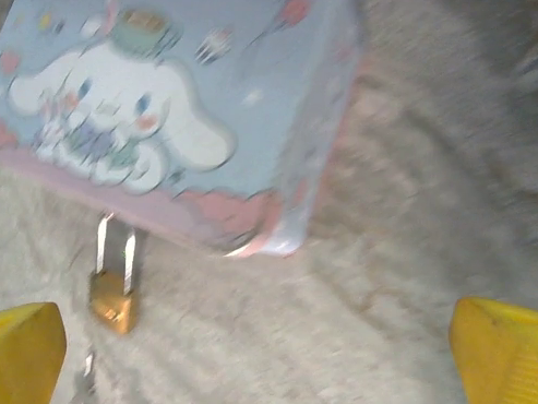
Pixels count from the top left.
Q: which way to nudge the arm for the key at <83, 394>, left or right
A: Left
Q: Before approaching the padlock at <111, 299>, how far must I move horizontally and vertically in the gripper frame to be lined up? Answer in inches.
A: Left by 3.0 inches and down by 3.6 inches
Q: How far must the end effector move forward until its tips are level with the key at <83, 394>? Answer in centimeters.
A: 9.0 centimeters
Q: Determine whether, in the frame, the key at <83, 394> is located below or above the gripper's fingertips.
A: Below
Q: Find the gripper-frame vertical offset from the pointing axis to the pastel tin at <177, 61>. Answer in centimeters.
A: Up by 3.3 centimeters
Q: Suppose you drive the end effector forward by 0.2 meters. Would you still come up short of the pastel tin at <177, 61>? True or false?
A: False
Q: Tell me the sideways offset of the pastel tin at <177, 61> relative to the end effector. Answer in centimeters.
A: Left by 3.2 centimeters
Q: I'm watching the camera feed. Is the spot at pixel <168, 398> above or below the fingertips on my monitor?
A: Below
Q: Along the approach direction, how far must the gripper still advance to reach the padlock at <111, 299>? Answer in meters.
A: 0.102 meters
